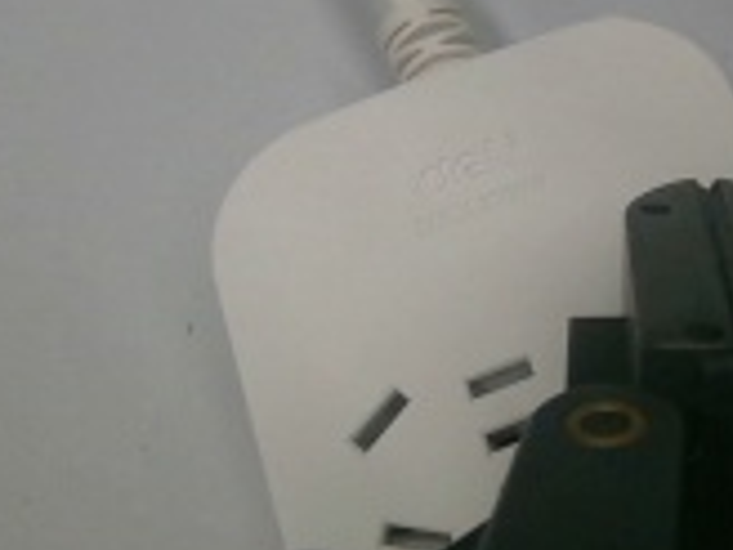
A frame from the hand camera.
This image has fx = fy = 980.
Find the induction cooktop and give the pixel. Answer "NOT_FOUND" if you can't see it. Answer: NOT_FOUND
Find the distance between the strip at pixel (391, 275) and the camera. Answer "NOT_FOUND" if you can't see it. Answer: 11.8 cm from the camera.
